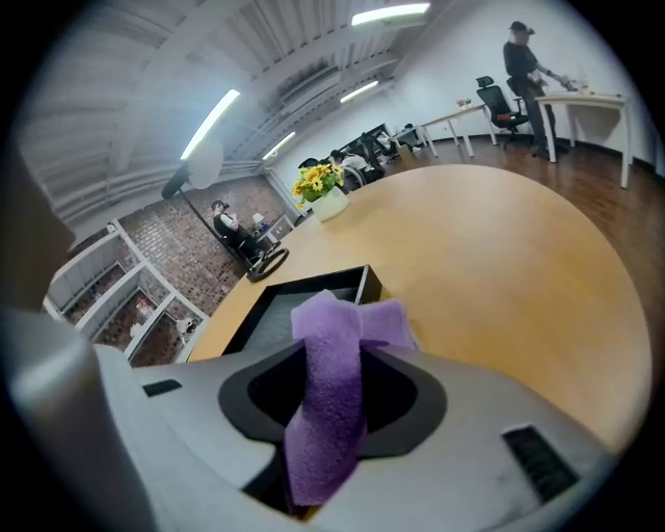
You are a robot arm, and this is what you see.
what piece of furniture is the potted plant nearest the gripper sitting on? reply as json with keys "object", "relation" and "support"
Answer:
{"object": "potted plant", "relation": "on", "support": "round wooden table"}
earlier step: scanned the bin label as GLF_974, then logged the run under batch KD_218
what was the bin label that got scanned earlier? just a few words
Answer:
it was GLF_974
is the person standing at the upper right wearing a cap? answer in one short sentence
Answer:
yes, they have a dark cap on.
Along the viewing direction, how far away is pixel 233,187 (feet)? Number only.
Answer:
11.5
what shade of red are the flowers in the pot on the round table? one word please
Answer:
yellow
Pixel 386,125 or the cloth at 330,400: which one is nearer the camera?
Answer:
cloth at 330,400
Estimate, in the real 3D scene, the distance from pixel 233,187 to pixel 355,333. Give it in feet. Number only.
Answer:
15.7
